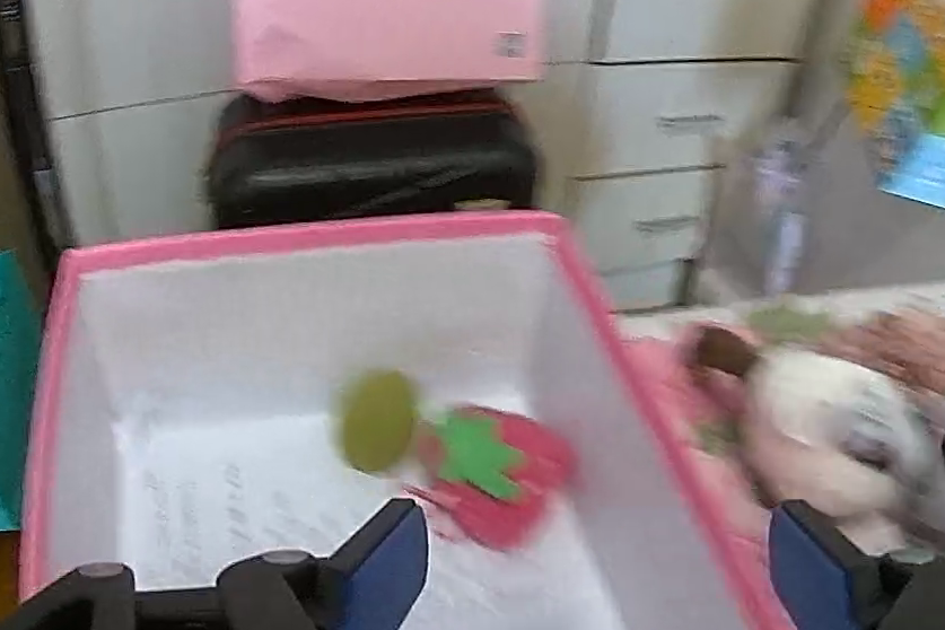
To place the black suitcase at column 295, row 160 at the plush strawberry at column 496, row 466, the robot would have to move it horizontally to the right in the image.
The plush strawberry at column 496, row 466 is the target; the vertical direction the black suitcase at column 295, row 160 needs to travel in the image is down.
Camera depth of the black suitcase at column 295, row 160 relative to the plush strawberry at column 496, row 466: farther.
